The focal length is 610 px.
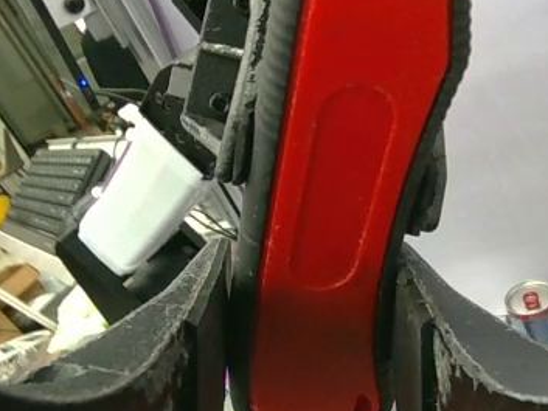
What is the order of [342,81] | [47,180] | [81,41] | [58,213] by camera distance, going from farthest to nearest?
1. [47,180]
2. [58,213]
3. [81,41]
4. [342,81]

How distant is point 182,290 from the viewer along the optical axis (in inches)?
4.41

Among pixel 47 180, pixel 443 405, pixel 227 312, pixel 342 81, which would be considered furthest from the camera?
pixel 47 180

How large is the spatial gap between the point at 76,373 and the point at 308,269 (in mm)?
53

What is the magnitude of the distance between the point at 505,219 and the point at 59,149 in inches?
25.41

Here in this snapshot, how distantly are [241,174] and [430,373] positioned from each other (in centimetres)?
5.0

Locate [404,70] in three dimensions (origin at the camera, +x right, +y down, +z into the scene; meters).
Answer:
(0.021, -0.022, 0.097)

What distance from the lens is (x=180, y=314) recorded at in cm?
10.0

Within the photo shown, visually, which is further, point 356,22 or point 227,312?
point 227,312

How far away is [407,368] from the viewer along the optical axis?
0.340 feet

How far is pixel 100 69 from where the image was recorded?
76.3 centimetres

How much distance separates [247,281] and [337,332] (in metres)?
0.02

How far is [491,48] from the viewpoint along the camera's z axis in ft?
1.91

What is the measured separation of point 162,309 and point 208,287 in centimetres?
1.2

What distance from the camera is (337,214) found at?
11.2 centimetres

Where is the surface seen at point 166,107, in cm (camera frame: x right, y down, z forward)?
(-5.6, -5.2, 32.3)

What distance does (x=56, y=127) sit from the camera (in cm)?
501.4

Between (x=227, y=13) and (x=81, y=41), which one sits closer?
(x=227, y=13)

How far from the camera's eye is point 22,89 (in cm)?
490.1

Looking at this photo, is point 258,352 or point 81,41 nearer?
point 258,352

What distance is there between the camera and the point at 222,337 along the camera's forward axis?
119 millimetres

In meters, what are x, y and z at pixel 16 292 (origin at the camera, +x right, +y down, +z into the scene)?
(-1.448, 0.488, 3.556)

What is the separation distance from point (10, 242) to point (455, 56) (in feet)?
3.07
